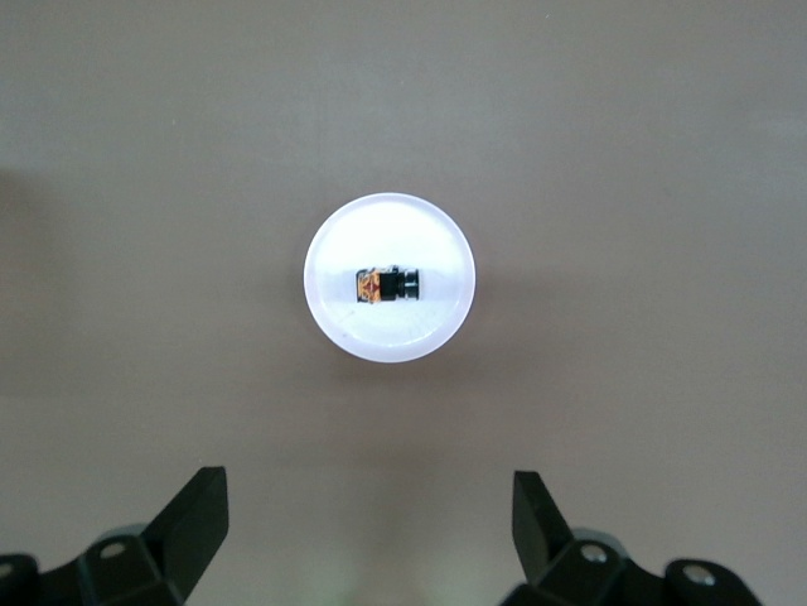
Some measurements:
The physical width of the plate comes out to 188 mm.
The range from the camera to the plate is 559 mm.
